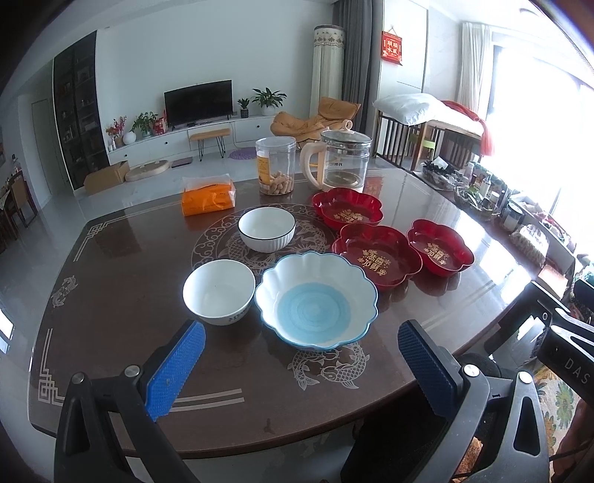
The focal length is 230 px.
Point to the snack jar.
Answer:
(277, 165)

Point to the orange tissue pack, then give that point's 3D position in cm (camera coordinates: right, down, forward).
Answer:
(209, 197), at (-24.2, -15.4, 55.8)

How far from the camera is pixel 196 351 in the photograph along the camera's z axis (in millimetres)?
98

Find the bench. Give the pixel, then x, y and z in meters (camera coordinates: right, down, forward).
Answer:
(210,133), at (-1.053, -1.426, 2.259)

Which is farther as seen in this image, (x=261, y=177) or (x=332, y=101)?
(x=332, y=101)

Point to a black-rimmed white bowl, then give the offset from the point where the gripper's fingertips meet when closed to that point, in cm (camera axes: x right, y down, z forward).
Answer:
(266, 229), offset (-7.1, -9.1, 34.8)

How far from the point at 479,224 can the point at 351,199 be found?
61.4 centimetres

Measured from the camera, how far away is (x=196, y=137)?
2.214 m

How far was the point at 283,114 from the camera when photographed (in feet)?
6.750

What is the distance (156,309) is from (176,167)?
2.546m

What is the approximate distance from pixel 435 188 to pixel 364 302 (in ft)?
2.963

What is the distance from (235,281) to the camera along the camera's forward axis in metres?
0.363

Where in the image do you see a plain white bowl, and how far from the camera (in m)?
[219, 292], 0.359 m

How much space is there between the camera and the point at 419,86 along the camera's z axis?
2026 millimetres

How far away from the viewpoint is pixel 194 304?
31.6 cm

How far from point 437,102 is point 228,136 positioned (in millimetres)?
2422

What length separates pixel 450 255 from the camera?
47.2 centimetres

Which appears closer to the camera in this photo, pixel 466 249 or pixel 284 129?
pixel 466 249

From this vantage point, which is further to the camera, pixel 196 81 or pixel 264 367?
pixel 196 81

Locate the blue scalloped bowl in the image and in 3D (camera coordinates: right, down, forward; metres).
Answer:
[316, 301], at (0.025, 0.074, 0.367)

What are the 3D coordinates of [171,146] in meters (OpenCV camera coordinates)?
(-1.594, -1.350, 2.269)

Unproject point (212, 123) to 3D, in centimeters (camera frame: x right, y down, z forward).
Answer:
(-107.3, -161.0, 230.3)

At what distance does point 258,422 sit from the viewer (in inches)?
9.07
